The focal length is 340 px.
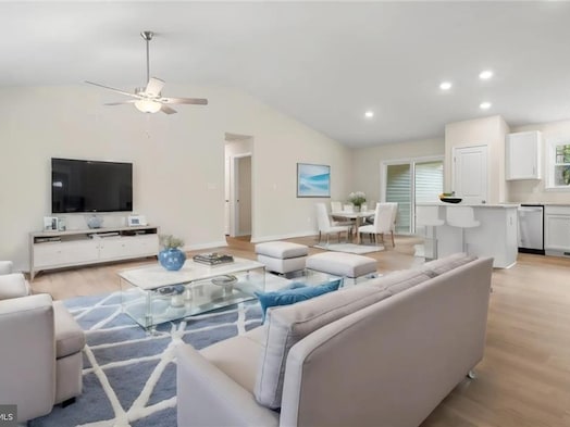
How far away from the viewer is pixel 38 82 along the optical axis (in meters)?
4.59

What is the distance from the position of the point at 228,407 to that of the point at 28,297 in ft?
6.72

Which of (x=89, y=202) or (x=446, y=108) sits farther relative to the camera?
(x=446, y=108)

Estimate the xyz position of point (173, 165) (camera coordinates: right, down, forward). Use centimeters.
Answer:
(-199, -86, 609)

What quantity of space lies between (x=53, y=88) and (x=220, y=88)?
275cm

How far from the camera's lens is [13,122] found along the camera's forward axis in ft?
15.2

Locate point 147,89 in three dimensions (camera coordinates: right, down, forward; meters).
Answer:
(-1.40, -1.27, 3.48)

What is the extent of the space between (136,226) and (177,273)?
2.71 meters

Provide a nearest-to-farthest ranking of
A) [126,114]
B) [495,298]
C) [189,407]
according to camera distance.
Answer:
[189,407]
[495,298]
[126,114]

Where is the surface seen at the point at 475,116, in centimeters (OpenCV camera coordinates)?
(366, -185, 630)

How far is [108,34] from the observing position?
356cm

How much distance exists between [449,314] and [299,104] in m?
6.38

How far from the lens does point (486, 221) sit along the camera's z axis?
16.0 feet

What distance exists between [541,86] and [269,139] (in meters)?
4.95

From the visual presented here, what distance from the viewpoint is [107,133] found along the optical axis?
5.35 meters

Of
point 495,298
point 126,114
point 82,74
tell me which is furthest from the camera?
point 126,114

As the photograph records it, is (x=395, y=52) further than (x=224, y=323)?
Yes

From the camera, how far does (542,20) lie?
3.59 m

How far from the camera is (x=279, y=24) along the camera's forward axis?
404 cm

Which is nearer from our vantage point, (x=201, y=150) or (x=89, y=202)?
(x=89, y=202)

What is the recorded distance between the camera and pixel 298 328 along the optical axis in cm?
94

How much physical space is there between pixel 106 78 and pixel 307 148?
4.62 metres

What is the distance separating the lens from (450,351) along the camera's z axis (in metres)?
1.55
